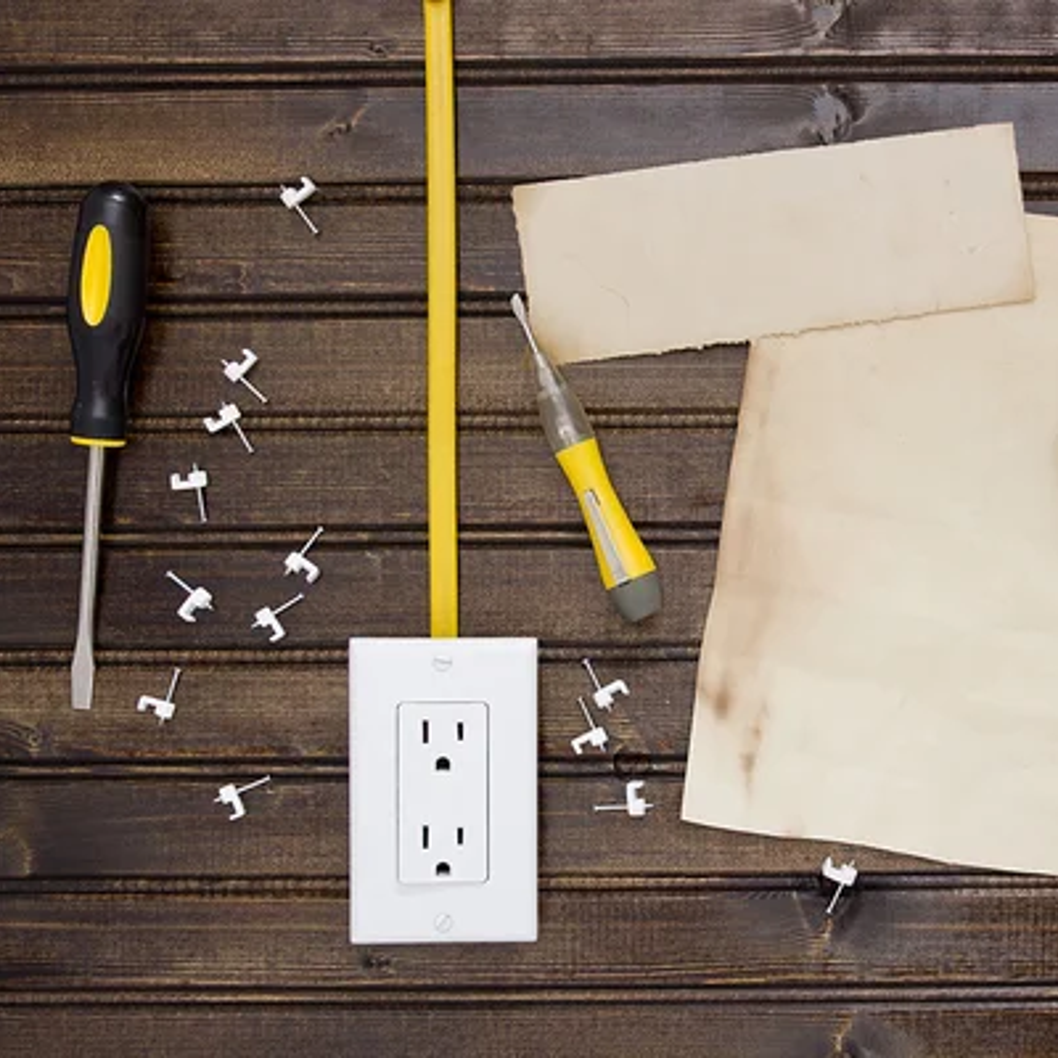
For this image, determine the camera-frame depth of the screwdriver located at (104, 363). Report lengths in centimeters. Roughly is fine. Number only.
70

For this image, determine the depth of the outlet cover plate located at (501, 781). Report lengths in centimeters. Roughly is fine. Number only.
71

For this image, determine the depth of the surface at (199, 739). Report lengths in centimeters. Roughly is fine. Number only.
72

